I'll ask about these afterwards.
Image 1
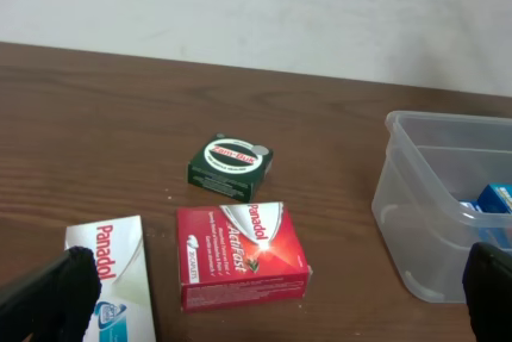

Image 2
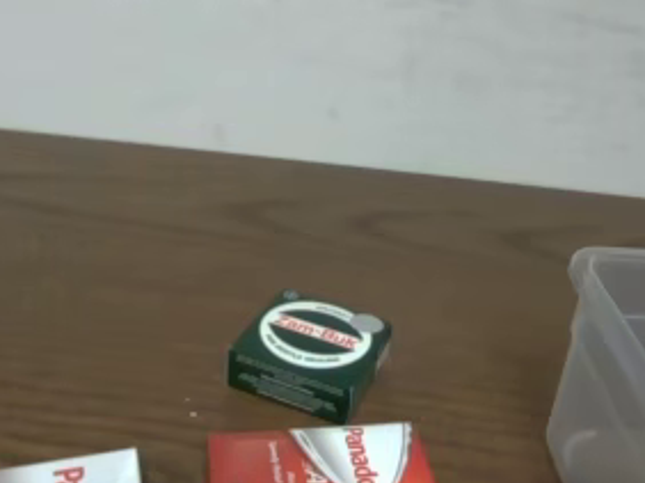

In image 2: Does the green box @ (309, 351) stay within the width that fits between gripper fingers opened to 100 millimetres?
Yes
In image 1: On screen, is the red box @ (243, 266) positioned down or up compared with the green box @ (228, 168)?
Down
